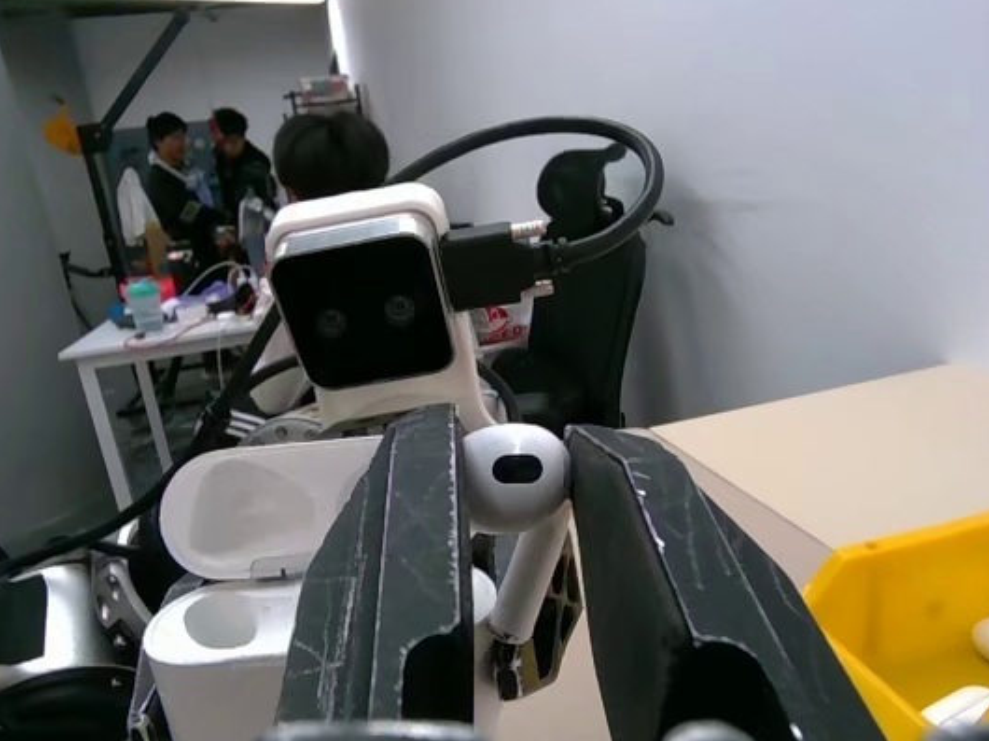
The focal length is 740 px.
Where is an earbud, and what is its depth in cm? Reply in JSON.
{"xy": [517, 463], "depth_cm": 10.0}
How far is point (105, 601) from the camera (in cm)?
28.3
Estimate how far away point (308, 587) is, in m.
0.064
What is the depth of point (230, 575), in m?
0.161
